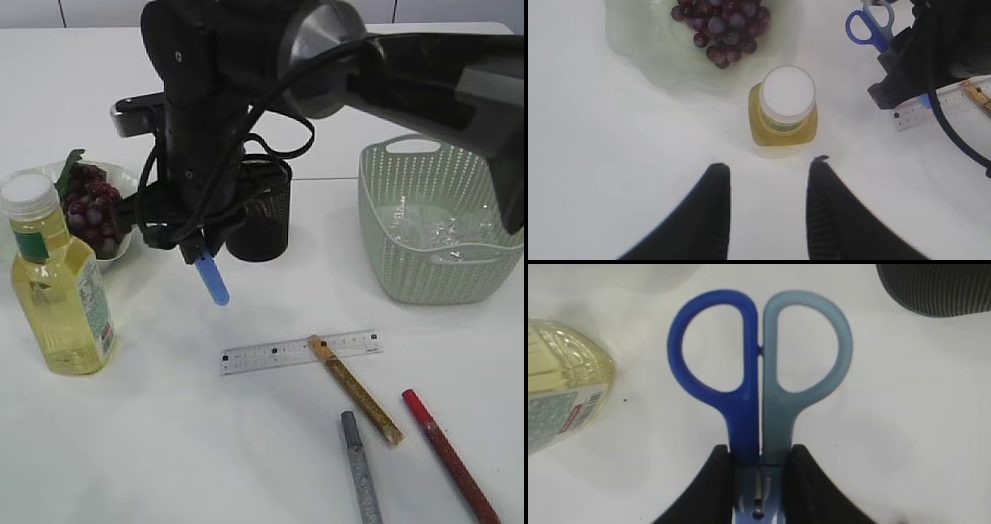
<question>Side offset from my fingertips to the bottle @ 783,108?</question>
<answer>Right by 1.2 centimetres.</answer>
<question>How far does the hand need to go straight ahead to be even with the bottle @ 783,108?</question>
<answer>15.3 centimetres.</answer>
